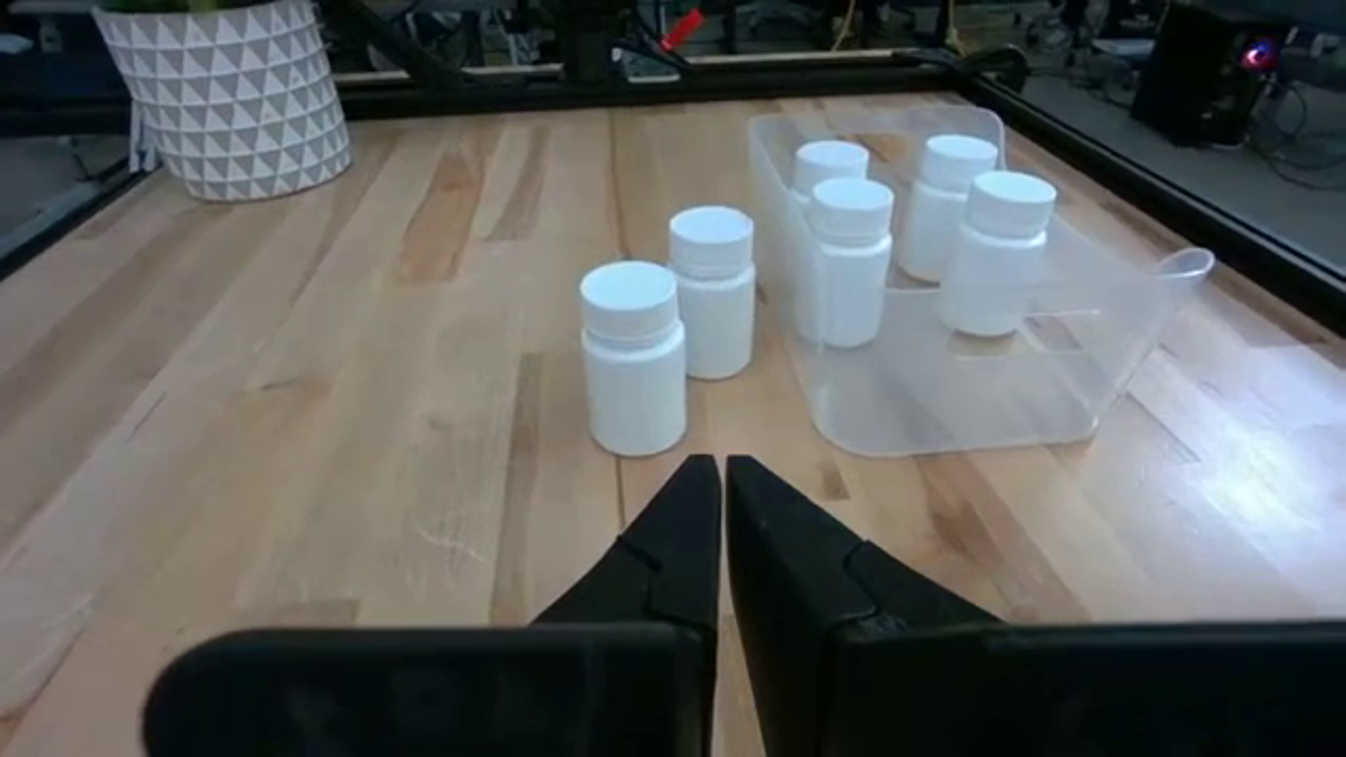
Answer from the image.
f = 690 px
Q: Look at the round cap seen at (1012, 198): is the outer bottle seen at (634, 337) to its left or its right in the photo?
A: Left
Q: Would the gripper, opening to 10 mm, be too small for the round cap seen at (1012, 198)?
A: Yes
Q: with the outer bottle as reference, is the round cap seen at (1012, 198) up or down in the image
A: Up
